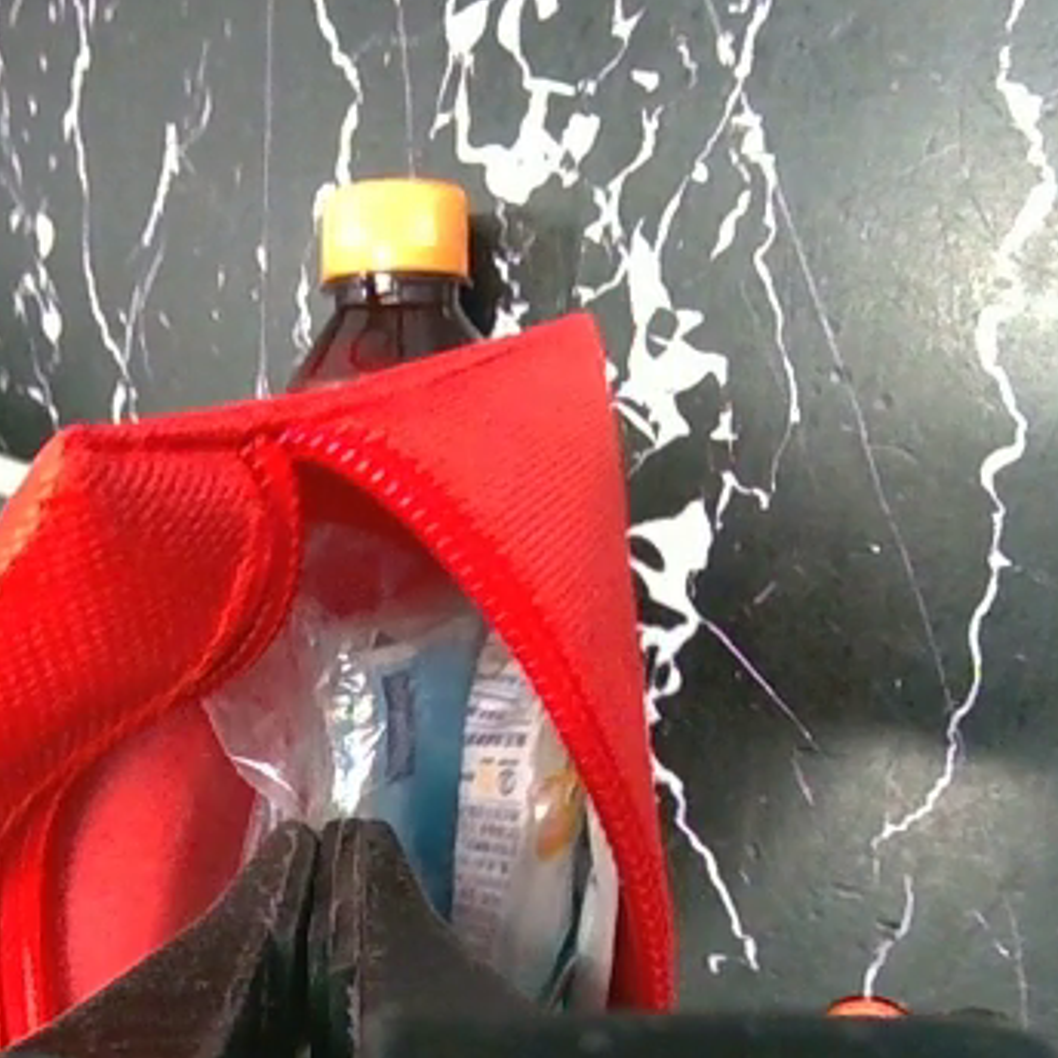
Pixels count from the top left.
<question>how wide the orange cap at x=389, y=226 is, in centimetres?</question>
<answer>1.7 cm wide.</answer>
<question>Please tell me how long the orange cap at x=389, y=226 is. I need it in centimetres.</question>
<answer>around 2.7 cm</answer>
<question>Q: distance between the red cloth at x=47, y=816 and the orange cap at x=389, y=226, in centimetres?</question>
<answer>About 14.4 cm, straight-line.</answer>
